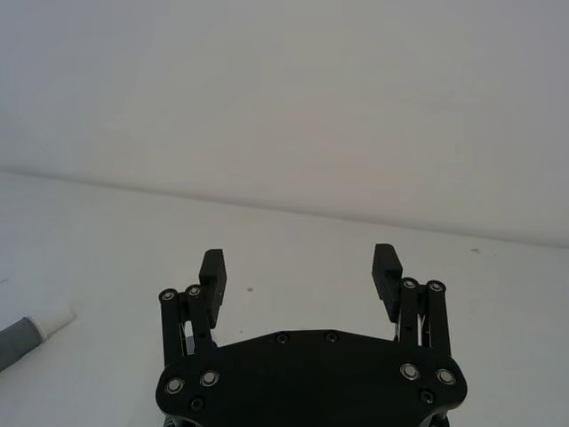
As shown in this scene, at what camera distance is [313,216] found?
1.556 ft

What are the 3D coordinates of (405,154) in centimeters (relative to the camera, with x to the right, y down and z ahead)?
(14.0, -6.9, 40.8)

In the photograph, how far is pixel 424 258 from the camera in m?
0.41

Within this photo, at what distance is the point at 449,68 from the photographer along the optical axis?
34.9 centimetres

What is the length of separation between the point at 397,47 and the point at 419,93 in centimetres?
5.3

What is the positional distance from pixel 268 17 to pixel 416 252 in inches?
12.21

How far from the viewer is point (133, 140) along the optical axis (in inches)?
19.61

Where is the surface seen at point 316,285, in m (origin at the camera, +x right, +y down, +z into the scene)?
(0.032, 0.076, 0.370)

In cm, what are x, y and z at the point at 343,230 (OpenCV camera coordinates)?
(7.4, 2.3, 44.9)

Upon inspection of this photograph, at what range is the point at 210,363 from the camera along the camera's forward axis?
109 mm

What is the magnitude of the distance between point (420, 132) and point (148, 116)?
348 millimetres

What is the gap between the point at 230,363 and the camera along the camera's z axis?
10.8 cm

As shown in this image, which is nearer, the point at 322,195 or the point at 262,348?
the point at 262,348

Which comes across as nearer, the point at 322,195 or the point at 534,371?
the point at 534,371

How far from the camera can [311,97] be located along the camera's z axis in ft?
1.31

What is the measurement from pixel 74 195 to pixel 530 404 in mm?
583

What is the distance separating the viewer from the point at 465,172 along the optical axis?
403 millimetres

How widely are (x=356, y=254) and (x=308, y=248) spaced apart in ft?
0.19

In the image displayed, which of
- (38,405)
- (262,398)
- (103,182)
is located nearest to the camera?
(262,398)

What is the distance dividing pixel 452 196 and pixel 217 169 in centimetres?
30.9

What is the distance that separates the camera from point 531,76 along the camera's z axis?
0.34 meters

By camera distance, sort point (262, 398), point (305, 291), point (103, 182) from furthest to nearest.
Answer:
point (103, 182) > point (305, 291) > point (262, 398)

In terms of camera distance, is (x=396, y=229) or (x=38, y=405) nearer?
(x=38, y=405)
